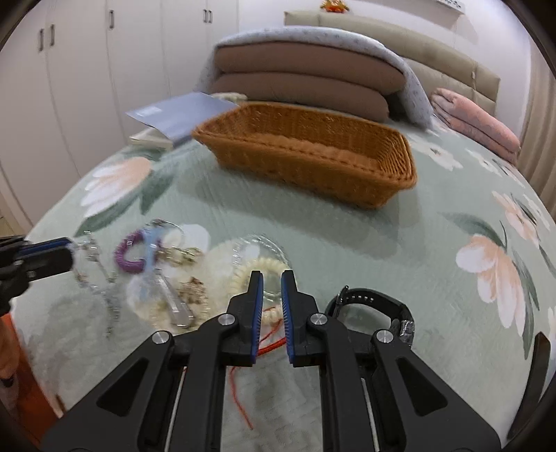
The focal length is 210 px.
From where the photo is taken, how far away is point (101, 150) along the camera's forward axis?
851mm

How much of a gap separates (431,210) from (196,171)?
1.178ft

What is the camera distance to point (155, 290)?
0.164 meters

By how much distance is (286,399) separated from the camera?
0.108 m

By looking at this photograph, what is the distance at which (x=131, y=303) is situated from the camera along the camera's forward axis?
0.152 meters

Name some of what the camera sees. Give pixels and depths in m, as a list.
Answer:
- black wristwatch (375, 302): 0.142 m

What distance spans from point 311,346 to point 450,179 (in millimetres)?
468

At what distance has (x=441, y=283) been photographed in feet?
0.543

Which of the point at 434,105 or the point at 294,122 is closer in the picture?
the point at 294,122

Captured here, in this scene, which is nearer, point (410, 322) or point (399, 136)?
point (410, 322)

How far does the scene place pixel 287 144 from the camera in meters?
0.345

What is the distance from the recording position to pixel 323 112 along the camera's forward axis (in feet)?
1.091

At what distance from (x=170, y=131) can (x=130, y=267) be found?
1.002 feet

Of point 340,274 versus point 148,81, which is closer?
point 340,274

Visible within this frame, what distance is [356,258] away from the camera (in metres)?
0.195

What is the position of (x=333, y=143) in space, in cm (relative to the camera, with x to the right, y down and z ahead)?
(10.9, -13.8, 34.5)

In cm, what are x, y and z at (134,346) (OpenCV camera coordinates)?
(-11.0, 9.9, 12.6)

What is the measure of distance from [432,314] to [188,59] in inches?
71.25
